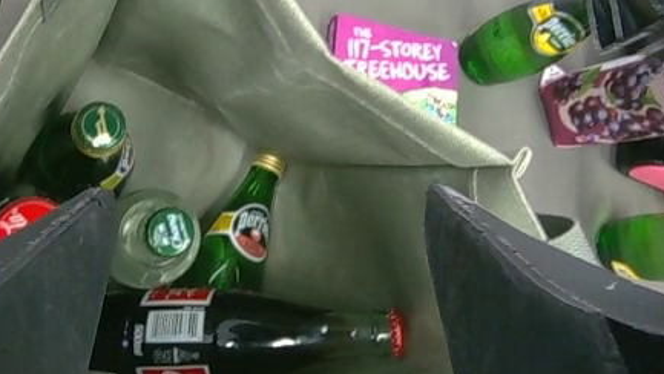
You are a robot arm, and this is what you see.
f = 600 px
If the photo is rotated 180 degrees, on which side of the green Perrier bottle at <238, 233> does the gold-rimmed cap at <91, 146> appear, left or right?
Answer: Right
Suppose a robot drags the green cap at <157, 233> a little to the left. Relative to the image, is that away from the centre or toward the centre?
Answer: Away from the centre
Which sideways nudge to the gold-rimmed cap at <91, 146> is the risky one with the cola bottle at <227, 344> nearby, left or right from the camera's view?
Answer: Right
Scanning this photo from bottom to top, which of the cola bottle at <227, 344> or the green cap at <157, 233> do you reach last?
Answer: The green cap
